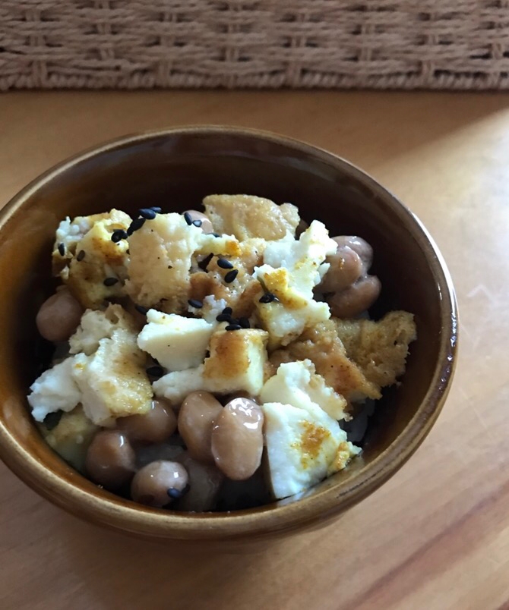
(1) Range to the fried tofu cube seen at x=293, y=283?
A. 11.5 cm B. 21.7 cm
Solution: B
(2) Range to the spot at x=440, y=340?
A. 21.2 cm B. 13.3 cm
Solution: A
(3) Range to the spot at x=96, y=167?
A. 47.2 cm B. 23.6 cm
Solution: B
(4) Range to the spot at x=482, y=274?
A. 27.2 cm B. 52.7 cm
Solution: A
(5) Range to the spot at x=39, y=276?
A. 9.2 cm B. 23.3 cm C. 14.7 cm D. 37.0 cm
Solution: B
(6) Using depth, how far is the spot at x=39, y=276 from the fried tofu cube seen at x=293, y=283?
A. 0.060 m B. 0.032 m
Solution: A
